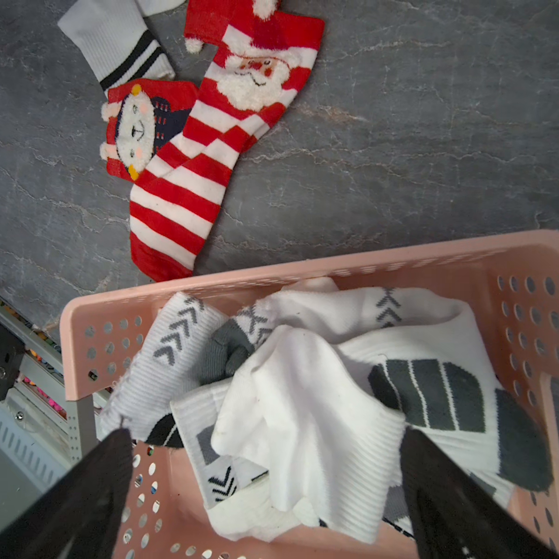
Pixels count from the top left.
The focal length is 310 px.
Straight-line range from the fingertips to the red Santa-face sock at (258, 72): 24.8 centimetres.
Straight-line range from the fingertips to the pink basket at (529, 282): 15.7 centimetres.
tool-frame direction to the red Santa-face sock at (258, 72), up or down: Up.
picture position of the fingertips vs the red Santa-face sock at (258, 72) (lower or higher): Lower.
